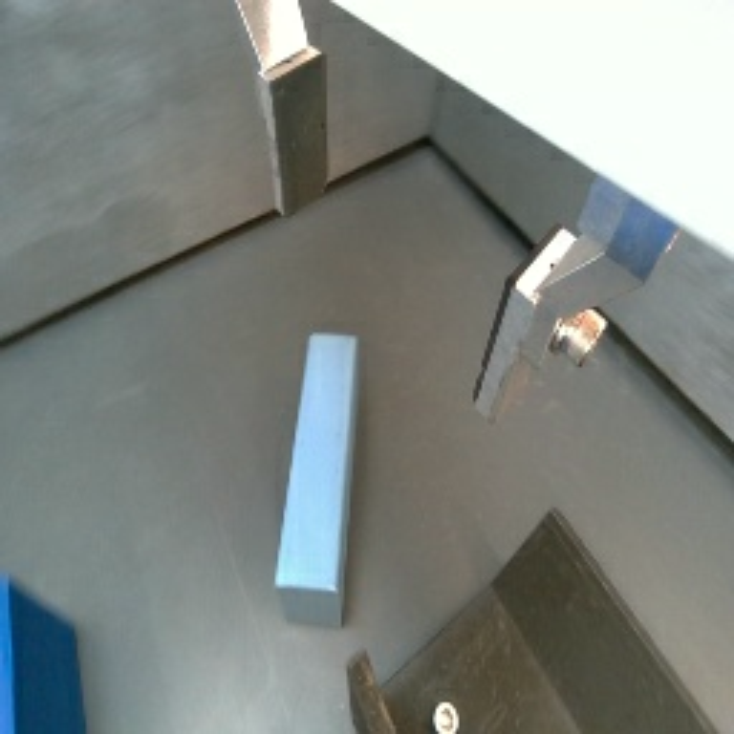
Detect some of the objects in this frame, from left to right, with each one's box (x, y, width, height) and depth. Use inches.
- light blue rectangular block: [275, 333, 83, 292], 7.2 in
- blue block: [579, 178, 101, 103], 3.6 in

